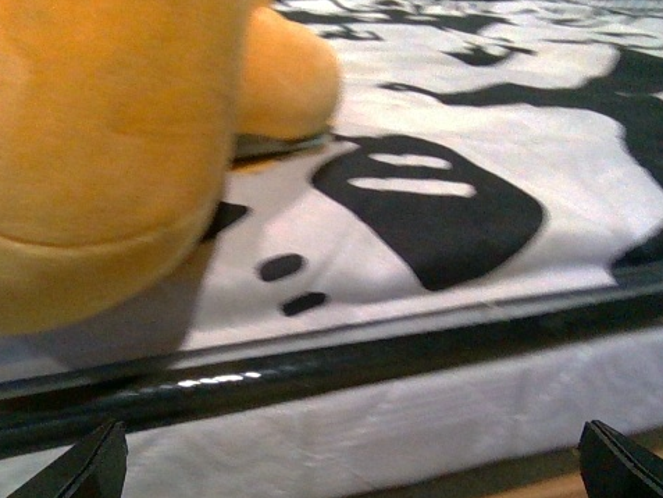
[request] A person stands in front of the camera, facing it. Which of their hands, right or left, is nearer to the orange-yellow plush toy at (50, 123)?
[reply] Right
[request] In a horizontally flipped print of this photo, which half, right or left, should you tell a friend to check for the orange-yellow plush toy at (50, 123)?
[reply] Right
